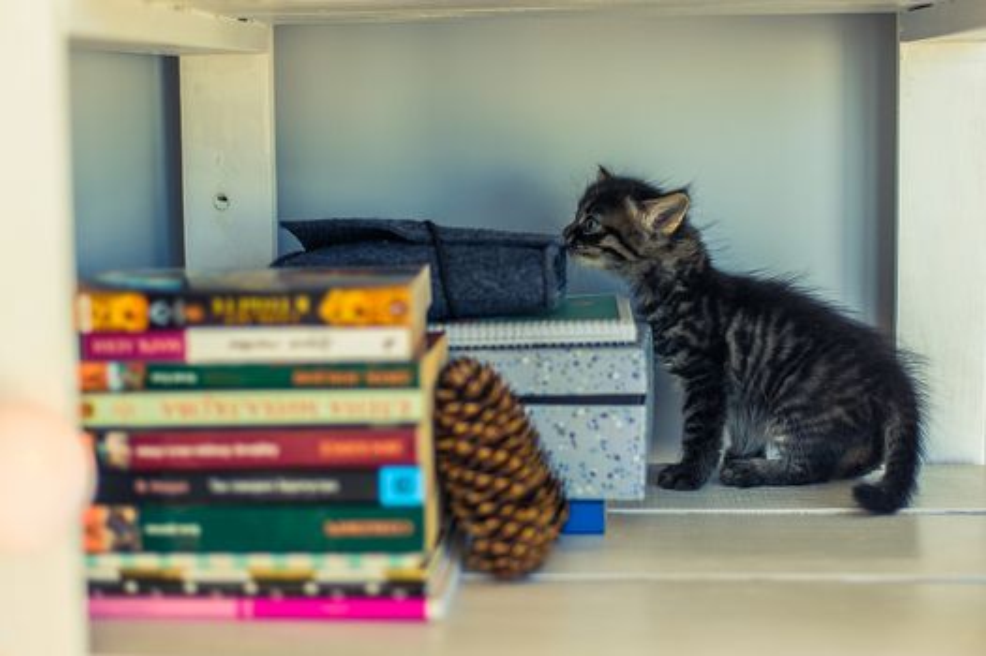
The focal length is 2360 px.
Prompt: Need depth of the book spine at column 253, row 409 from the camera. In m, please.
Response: ~1.296 m

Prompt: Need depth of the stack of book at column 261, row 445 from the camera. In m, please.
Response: ~1.298 m

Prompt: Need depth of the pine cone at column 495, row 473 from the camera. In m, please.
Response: ~1.343 m

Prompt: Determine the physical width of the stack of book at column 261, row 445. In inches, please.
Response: ~9.4 in

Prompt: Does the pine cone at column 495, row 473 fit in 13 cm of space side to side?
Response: Yes

